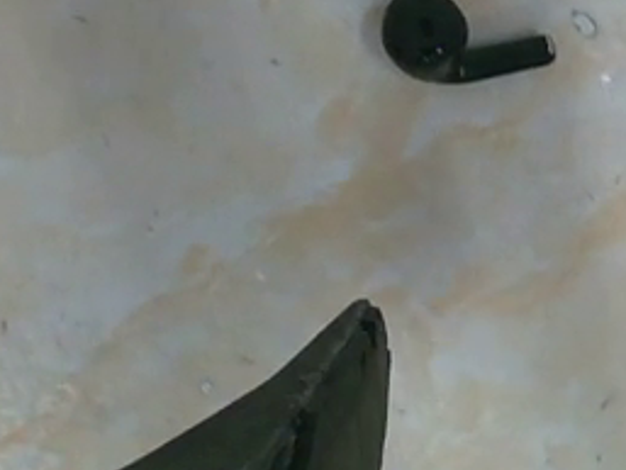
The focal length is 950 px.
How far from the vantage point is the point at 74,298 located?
19.0 cm

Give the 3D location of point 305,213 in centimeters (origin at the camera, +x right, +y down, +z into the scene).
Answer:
(-0.1, -0.4, 18.6)

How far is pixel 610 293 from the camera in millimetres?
192

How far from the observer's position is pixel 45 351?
0.193m

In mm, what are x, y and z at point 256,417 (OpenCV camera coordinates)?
(-5, 19, 102)

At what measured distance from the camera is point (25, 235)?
0.613ft

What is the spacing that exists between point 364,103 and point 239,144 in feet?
0.079

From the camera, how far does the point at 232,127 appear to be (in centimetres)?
18.2

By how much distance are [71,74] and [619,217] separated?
0.107 meters

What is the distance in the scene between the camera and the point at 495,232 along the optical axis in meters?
0.188

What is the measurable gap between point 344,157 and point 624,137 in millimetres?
56

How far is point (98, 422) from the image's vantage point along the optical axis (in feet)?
0.646

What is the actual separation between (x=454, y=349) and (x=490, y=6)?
6.9 cm

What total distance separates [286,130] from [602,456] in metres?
0.098

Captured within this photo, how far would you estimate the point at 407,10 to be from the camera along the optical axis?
0.171m

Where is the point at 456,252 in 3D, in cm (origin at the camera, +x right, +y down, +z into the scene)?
(2.9, 0.3, 18.9)

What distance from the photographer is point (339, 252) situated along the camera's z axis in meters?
0.188

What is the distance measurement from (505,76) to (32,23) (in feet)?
0.277
